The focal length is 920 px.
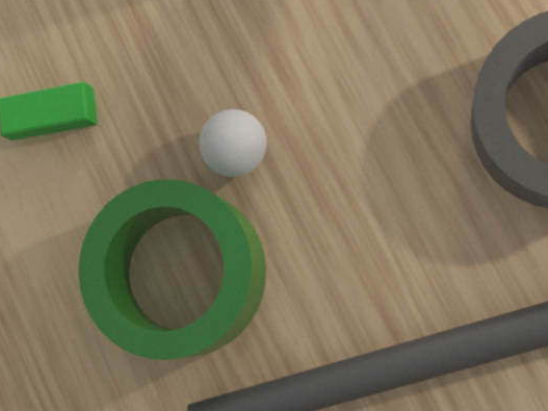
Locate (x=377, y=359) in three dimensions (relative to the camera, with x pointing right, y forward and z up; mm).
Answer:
(62, 548, -91)

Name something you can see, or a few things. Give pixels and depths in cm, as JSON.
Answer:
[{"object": "ball", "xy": [233, 143], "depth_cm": 56.1}, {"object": "block", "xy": [47, 111], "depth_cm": 60.8}]

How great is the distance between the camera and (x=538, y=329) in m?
0.53

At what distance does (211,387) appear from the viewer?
58.7 cm

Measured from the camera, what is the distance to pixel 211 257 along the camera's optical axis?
59.8cm

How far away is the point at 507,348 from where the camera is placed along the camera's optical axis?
1.761 feet

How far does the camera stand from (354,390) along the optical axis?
0.55 m

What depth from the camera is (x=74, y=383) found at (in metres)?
0.60

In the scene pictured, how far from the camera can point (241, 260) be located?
0.55 m

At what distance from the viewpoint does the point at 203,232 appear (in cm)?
60.1

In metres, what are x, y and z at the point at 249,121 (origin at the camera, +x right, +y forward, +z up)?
(-0.016, 0.569, 0.052)
